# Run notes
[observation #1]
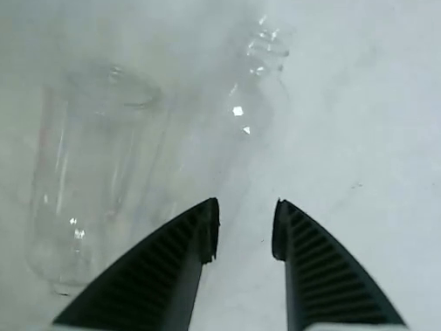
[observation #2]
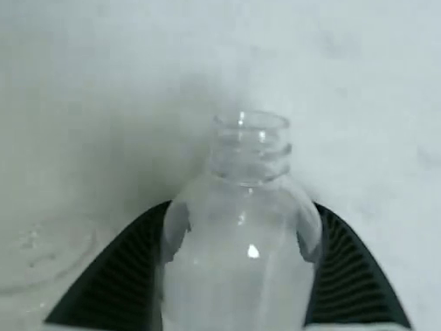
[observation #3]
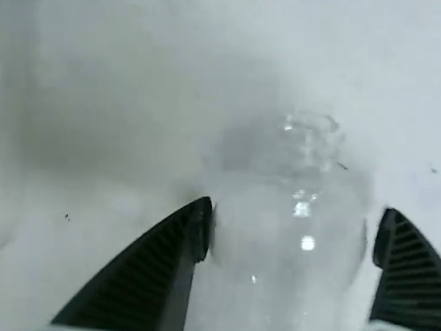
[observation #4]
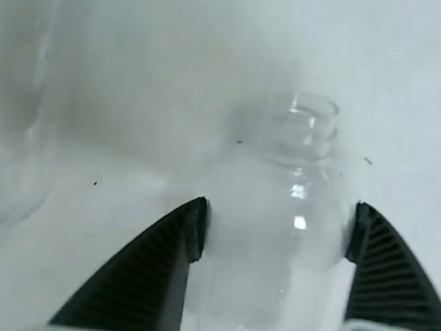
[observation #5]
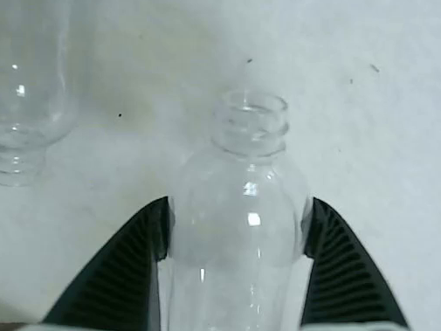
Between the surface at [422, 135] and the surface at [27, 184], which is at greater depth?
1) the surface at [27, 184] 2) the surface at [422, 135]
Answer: 1)
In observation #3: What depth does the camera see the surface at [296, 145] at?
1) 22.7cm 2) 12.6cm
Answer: 2)
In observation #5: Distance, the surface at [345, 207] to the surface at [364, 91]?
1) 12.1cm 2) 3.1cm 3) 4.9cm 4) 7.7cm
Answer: 3)
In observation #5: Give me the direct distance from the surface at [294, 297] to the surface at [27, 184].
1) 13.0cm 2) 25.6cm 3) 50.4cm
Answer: 1)
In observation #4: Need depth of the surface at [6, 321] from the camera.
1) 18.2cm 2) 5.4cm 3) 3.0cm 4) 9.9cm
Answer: 1)
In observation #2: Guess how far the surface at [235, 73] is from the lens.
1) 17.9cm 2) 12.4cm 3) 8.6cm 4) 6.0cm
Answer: 2)
